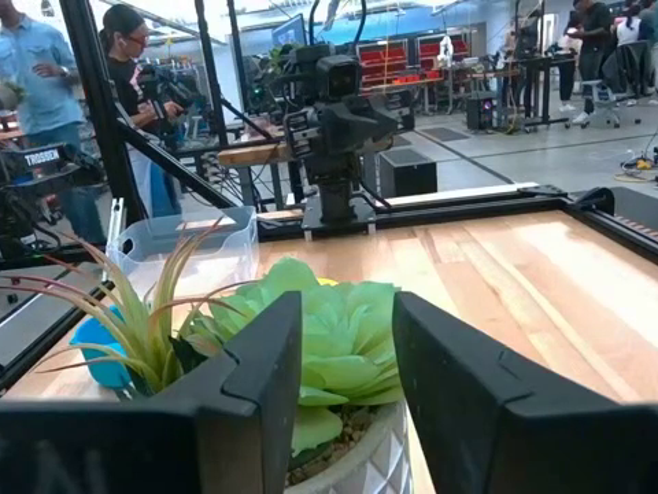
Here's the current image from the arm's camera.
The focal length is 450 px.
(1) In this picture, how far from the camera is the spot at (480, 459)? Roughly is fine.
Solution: 7cm.
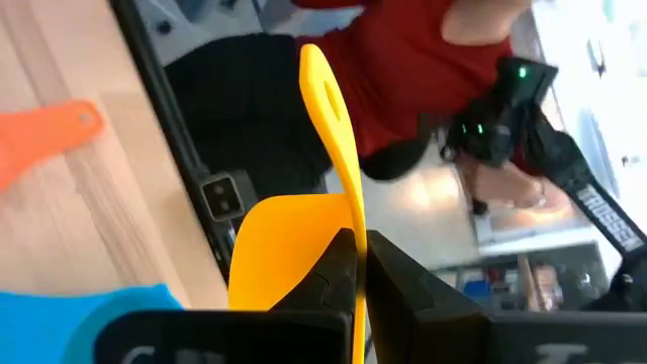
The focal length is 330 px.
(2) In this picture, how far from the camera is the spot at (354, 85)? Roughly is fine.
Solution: 62cm.
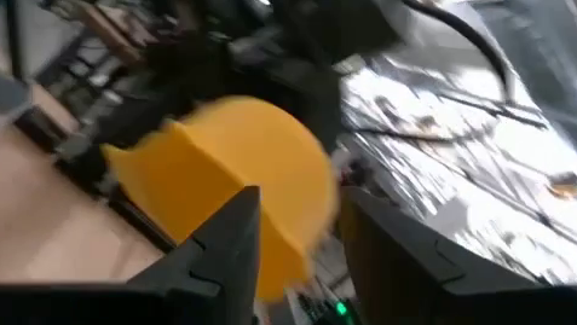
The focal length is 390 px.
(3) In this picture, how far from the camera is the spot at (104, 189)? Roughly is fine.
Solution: 66cm.
